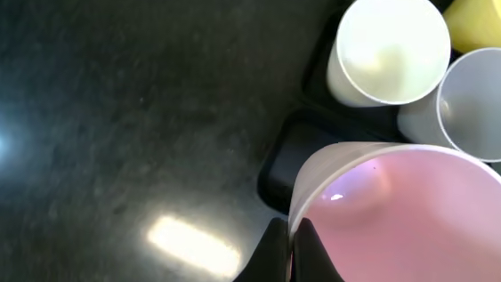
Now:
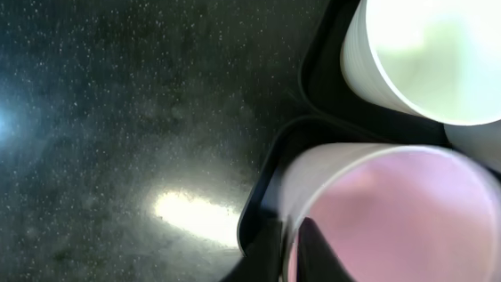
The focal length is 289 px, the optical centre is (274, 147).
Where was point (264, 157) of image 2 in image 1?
[273, 142]
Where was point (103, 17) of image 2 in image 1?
[167, 43]
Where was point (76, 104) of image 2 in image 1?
[141, 100]
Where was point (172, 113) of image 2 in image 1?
[209, 109]
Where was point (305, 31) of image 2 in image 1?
[303, 58]
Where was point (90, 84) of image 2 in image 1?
[153, 87]
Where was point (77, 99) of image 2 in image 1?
[143, 96]
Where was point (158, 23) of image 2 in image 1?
[204, 48]
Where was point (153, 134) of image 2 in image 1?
[195, 123]
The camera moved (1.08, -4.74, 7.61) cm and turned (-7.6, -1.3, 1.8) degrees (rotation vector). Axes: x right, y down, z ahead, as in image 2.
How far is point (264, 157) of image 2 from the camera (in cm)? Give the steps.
Match in image 1: (273, 142)
Lens distortion: small
Without the rotation = (273, 142) rotated by (7.6, 1.3, -1.8) degrees = (279, 103)
Disparity in y = 103 - 157 = -54 px
Pixels from centre = 103 - 147 = -44 px
Depth = (focal length * move down - pixels from centre * move ahead) / disparity = (289 * (-4.74) - (-44) * 7.61) / (-54) = (-1369.86 - (-334.84)) / (-54) = -1035.02 / (-54) = 19.2 cm
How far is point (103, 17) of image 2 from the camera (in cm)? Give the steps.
Match in image 1: (167, 43)
Lens distortion: small
Without the rotation = (167, 43) rotated by (7.6, 1.3, -1.8) degrees = (164, 2)
Disparity in x = 164 - 103 = 61 px
Pixels from centre = 164 - 274 = -110 px
Depth = (focal length * move right - pixels from centre * move ahead) / disparity = (289 * 1.08 - (-110) * 7.61) / 61 = (312.12 - (-837.1)) / 61 = 1149.22 / 61 = 18.8 cm
